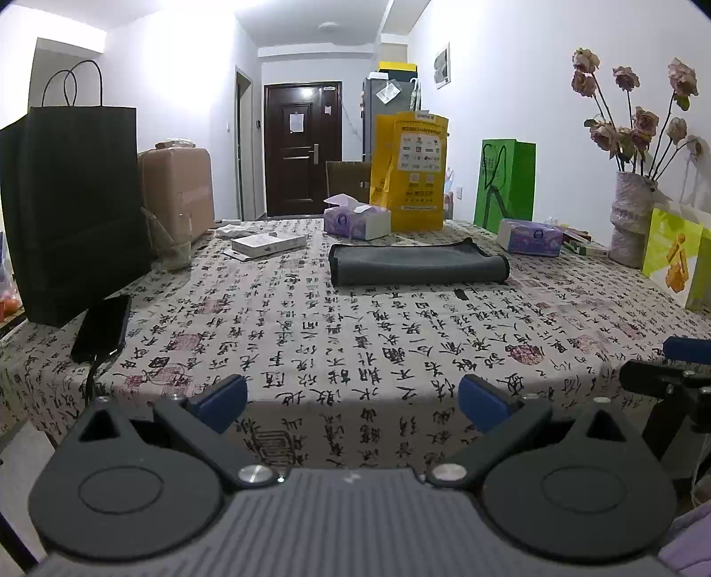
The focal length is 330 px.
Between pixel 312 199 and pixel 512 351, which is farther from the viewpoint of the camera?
pixel 312 199

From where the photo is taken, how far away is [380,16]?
2845mm

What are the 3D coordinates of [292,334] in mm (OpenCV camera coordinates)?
(-68, 42, 365)

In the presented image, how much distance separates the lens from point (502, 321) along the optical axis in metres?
0.39

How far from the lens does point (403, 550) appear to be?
0.04 metres

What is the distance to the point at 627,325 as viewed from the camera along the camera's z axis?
14.49 inches

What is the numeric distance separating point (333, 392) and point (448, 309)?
215 mm

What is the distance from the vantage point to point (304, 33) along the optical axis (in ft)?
10.95

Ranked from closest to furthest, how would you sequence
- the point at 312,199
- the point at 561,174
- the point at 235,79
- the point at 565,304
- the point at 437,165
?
1. the point at 565,304
2. the point at 437,165
3. the point at 561,174
4. the point at 235,79
5. the point at 312,199

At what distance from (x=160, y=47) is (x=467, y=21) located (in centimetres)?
245.7

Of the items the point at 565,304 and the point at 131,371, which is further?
the point at 565,304

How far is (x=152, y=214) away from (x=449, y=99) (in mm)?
2399

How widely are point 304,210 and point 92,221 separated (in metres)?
4.68

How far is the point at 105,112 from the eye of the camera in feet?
1.20

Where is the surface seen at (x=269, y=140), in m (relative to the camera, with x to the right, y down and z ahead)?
(-1.292, -2.378, 4.570)

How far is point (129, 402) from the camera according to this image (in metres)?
0.26

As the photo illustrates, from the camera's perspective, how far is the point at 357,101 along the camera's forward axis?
14.278ft

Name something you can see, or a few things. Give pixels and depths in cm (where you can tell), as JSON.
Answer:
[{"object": "phone", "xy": [102, 329], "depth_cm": 33.5}, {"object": "green bag", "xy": [507, 184], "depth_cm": 79.0}, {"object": "yellow bag", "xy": [411, 171], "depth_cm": 76.3}, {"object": "black paper bag", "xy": [71, 209]}, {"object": "patterned tablecloth", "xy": [311, 337], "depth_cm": 35.9}, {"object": "white box", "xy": [269, 244], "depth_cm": 63.7}]
